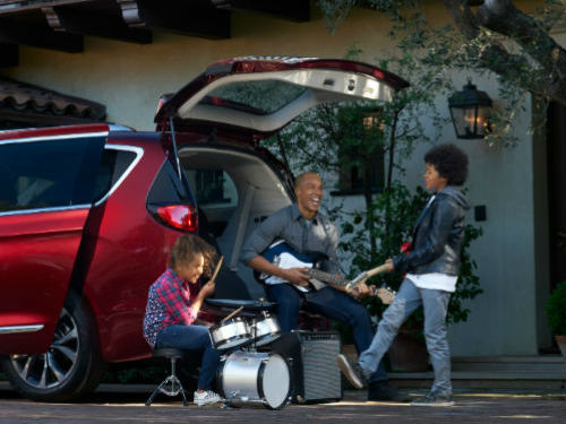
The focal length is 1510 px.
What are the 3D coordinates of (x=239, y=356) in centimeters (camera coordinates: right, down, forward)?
(-24, 79, 820)

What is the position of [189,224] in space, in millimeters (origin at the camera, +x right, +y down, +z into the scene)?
(-538, 72, 8712)

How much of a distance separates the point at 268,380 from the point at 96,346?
117cm

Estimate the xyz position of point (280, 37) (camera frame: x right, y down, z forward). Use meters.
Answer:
(-0.03, -1.68, 14.60)

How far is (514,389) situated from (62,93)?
21.6 ft

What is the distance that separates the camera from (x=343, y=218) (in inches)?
546

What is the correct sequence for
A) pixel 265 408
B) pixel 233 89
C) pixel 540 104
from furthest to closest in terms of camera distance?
pixel 233 89, pixel 540 104, pixel 265 408

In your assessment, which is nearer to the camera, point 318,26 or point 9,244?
point 9,244

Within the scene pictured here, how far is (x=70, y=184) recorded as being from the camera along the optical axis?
8.98 m

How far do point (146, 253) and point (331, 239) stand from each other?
1.26 metres

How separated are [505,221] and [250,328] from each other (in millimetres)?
5321

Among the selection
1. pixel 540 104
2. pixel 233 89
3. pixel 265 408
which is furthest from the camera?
pixel 233 89

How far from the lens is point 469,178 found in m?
13.4

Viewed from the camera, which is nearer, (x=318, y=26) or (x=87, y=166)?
(x=87, y=166)

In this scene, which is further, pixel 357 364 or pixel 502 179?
pixel 502 179

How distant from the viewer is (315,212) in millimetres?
9197

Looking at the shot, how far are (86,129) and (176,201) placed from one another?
0.84 meters

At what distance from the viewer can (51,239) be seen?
8.78 metres

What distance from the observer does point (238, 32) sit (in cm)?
1498

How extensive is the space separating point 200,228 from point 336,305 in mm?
941

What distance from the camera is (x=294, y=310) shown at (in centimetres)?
905

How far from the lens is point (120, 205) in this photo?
8.72m

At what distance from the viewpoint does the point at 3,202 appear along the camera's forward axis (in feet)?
30.0
